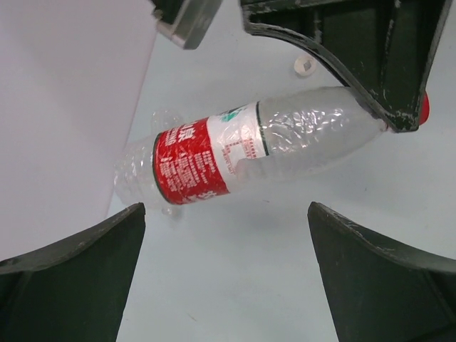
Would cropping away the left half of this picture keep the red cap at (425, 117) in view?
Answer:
yes
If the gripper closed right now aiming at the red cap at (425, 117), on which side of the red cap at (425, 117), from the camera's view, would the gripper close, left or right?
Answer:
left
